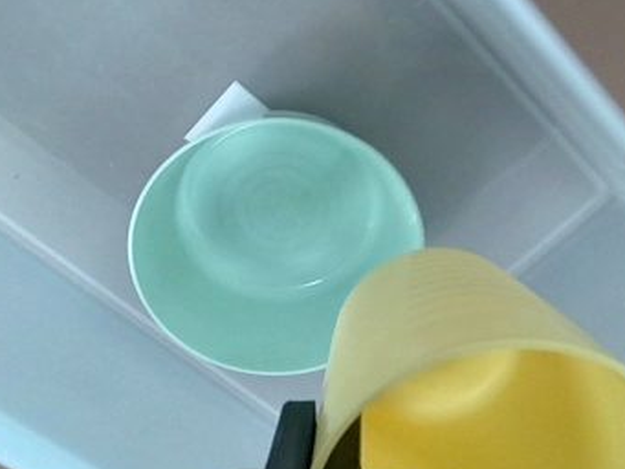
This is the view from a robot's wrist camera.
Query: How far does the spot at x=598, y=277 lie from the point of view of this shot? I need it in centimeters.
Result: 33.1 cm
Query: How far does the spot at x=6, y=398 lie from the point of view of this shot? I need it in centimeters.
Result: 29.2 cm
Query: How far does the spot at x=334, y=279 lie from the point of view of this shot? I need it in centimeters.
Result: 35.1 cm
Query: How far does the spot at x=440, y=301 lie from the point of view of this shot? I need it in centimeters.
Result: 16.5 cm
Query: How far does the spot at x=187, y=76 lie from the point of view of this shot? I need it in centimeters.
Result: 30.7 cm
